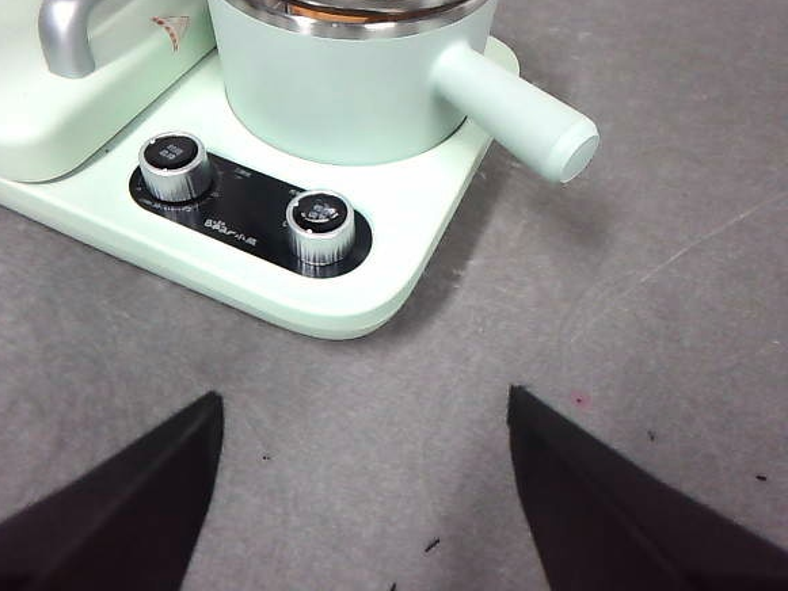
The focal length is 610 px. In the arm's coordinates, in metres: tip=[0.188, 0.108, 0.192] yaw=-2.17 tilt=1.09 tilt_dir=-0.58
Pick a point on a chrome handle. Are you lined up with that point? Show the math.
Chrome handle: at (69, 2)
Spot straight below the gripper: below the picture
Offset right in the picture: about -0.149 m
Offset up in the picture: about 0.241 m
Picture right, in the arm's axes = (cos(yaw), sin(yaw)) = (cos(-2.17), sin(-2.17)) = (-0.564, -0.826)
Picture up, in the arm's axes = (-sin(yaw), cos(yaw)) = (0.826, -0.564)
Move = offset right * picture right + offset up * picture up = -0.149 * (-0.564, -0.826) + 0.241 * (0.826, -0.564) = (0.283, -0.013) m
Target = tip + move = (0.188, 0.108) + (0.283, -0.013) = (0.471, 0.095) m
Distance to move = sqrt(0.283^2 + (-0.013)^2) = 0.283 m
Lined up (within 0.02 m)? 0.283 >= 0.02, so no
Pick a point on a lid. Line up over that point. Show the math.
Lid: at (3, 115)
Spot straight below the gripper: below the picture
Offset right in the picture: about -0.183 m
Offset up in the picture: about 0.198 m
Picture right, in the arm's axes = (cos(yaw), sin(yaw)) = (cos(-2.17), sin(-2.17)) = (-0.564, -0.826)
Picture up, in the arm's axes = (-sin(yaw), cos(yaw)) = (0.826, -0.564)
Move = offset right * picture right + offset up * picture up = -0.183 * (-0.564, -0.826) + 0.198 * (0.826, -0.564) = (0.267, 0.039) m
Target = tip + move = (0.188, 0.108) + (0.267, 0.039) = (0.455, 0.147) m
Distance to move = sqrt(0.267^2 + 0.039^2) = 0.270 m
Lined up already (within 0.02 m)? 0.270 >= 0.02, so no
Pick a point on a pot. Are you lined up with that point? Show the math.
Pot: at (334, 92)
Spot straight below the gripper: below the picture
Offset right in the picture: about -0.018 m
Offset up in the picture: about 0.205 m
Picture right, in the arm's axes = (cos(yaw), sin(yaw)) = (cos(-2.17), sin(-2.17)) = (-0.564, -0.826)
Picture up, in the arm's axes = (-sin(yaw), cos(yaw)) = (0.826, -0.564)
Move = offset right * picture right + offset up * picture up = -0.018 * (-0.564, -0.826) + 0.205 * (0.826, -0.564) = (0.179, -0.101) m
Target = tip + move = (0.188, 0.108) + (0.179, -0.101) = (0.367, 0.007) m
Distance to move = sqrt(0.179^2 + (-0.101)^2) = 0.206 m
Lined up (within 0.02 m)? 0.206 >= 0.02, so no
